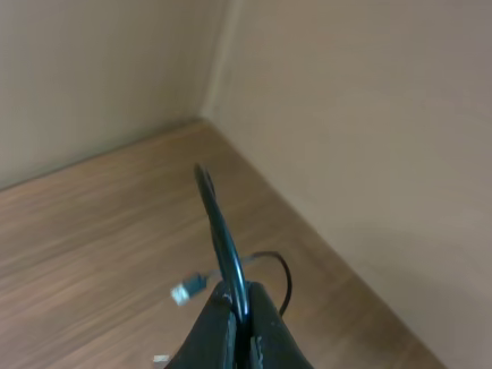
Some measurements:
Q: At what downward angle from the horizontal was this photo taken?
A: around 48°
